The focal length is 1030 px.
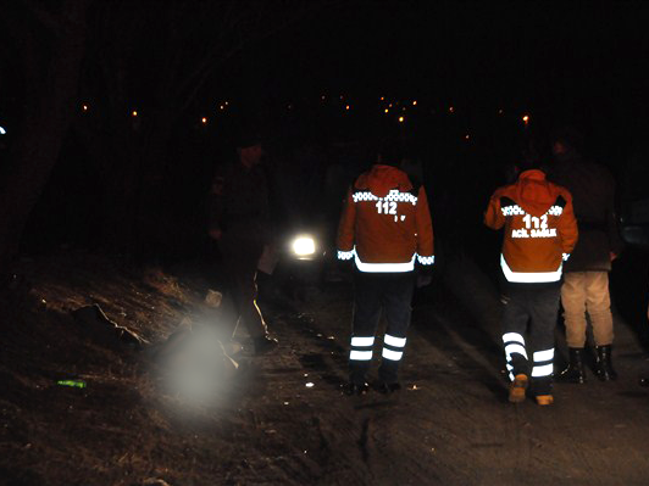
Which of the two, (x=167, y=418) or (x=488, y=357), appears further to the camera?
(x=488, y=357)

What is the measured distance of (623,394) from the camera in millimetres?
8038

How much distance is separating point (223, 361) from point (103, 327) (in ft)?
3.54

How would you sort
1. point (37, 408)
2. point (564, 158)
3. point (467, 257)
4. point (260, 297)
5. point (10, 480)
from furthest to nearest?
point (467, 257) → point (260, 297) → point (564, 158) → point (37, 408) → point (10, 480)

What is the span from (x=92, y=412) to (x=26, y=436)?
2.50ft

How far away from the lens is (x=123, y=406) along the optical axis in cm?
705

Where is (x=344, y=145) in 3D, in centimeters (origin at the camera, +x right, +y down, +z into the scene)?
(28, -137, 1445)

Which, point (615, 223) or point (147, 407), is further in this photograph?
point (615, 223)

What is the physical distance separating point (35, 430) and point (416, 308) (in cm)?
729

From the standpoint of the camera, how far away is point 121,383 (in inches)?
299

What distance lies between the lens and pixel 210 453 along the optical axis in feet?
21.2

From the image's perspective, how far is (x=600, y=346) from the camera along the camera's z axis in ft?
28.1

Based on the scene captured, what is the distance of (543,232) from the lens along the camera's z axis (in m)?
7.75

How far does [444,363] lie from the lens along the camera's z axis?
9.45 metres

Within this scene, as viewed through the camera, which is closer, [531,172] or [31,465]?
[31,465]

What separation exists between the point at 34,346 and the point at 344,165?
6.81 metres

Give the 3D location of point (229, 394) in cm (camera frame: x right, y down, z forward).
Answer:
(-75, 120, 810)

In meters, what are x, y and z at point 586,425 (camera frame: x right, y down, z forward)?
(1.81, 1.27, 7.12)

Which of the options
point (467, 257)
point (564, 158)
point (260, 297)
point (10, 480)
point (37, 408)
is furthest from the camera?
point (467, 257)

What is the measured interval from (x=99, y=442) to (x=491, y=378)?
3.73 m

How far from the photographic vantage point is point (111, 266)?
41.6ft

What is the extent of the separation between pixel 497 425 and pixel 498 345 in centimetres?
317

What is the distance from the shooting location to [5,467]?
216 inches
